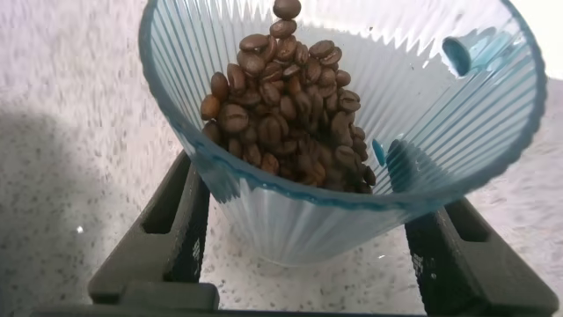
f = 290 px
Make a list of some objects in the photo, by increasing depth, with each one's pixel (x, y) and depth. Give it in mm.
1. brown coffee bean: [211, 130]; 105 mm
2. brown coffee bean: [270, 164]; 105 mm
3. brown coffee bean: [232, 118]; 106 mm
4. brown coffee bean: [210, 105]; 107 mm
5. brown coffee bean: [219, 84]; 110 mm
6. brown coffee bean: [288, 110]; 110 mm
7. brown coffee bean: [271, 96]; 110 mm
8. brown coffee bean: [252, 64]; 112 mm
9. brown coffee bean: [235, 74]; 112 mm
10. brown coffee bean: [272, 71]; 113 mm
11. brown coffee bean: [267, 54]; 114 mm
12. brown coffee bean: [252, 42]; 115 mm
13. brown coffee bean: [286, 48]; 115 mm
14. brown coffee bean: [281, 29]; 117 mm
15. brown coffee bean: [335, 55]; 122 mm
16. brown coffee bean: [342, 77]; 127 mm

